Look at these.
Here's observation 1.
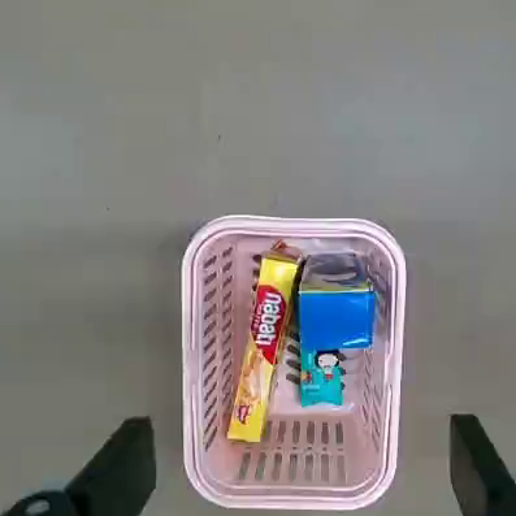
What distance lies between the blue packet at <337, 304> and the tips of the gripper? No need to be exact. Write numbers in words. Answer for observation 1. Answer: twenty-seven centimetres
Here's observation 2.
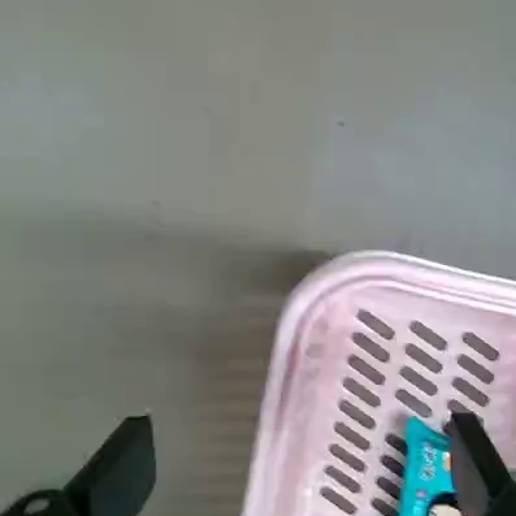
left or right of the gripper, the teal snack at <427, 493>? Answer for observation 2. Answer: right
